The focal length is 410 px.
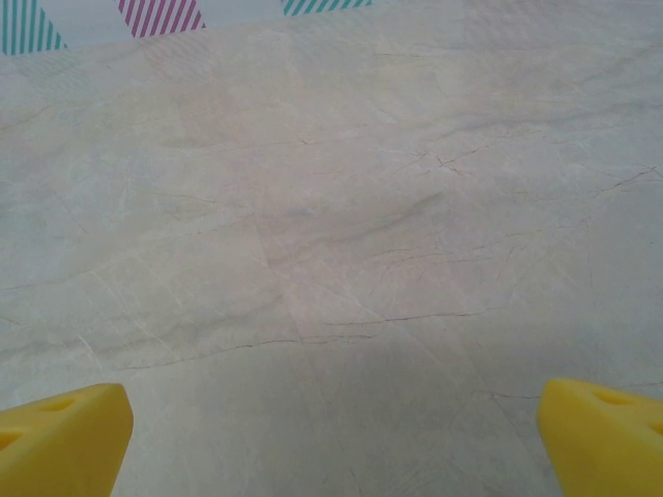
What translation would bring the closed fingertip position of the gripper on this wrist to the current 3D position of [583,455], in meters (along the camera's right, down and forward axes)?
(0.049, 0.005, -0.014)

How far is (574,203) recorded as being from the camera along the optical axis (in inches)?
7.56

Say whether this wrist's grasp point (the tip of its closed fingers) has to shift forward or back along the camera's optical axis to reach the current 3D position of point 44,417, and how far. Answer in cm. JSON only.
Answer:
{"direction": "back", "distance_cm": 1.8}

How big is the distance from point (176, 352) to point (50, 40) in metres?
0.463

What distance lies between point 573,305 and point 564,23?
0.237 m

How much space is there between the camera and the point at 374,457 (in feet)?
0.464

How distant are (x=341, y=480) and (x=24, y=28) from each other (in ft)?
1.849

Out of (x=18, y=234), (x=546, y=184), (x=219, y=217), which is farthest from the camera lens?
(x=18, y=234)

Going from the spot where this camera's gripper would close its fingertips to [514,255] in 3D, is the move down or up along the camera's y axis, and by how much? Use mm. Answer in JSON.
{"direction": "up", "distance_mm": 33}

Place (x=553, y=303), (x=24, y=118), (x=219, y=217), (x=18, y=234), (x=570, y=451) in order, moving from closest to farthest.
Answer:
(x=570, y=451)
(x=553, y=303)
(x=219, y=217)
(x=18, y=234)
(x=24, y=118)

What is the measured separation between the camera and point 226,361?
175 mm

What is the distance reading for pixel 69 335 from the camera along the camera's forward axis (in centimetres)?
19.8

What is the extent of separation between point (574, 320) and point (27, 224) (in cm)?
31.0

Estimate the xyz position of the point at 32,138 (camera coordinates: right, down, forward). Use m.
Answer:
(-0.240, -0.091, 0.329)

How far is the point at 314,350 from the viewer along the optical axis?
170 mm

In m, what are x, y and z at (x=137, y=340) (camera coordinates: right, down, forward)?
(-0.089, 0.042, 0.190)

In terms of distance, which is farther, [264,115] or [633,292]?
[264,115]

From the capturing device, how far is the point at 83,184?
275 millimetres

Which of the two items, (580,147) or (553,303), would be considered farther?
(580,147)

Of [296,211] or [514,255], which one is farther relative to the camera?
[296,211]

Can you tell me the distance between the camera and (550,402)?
0.090 m

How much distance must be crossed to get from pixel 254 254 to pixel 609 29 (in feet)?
0.930

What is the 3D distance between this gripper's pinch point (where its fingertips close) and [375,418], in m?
0.065

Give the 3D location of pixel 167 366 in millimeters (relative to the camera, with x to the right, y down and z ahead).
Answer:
(-70, 51, 178)

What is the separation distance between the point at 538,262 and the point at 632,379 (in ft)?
0.181

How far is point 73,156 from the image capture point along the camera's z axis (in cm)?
30.0

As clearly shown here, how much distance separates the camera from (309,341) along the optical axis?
17.3 centimetres
